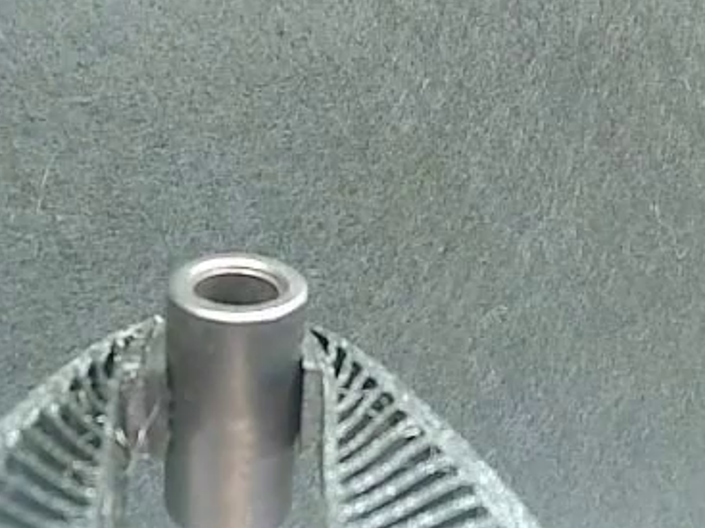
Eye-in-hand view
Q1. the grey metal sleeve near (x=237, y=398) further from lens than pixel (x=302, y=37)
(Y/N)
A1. N

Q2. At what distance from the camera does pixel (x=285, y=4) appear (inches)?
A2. That's 9 inches.

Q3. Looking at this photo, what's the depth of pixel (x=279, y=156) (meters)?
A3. Close to 0.23 meters.

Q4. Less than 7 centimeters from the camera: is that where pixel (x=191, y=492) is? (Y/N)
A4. N

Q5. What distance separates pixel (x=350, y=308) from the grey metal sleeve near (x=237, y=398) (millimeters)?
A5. It comes to 115 millimeters.

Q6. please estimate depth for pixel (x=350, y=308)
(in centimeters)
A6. 23 centimeters or so.

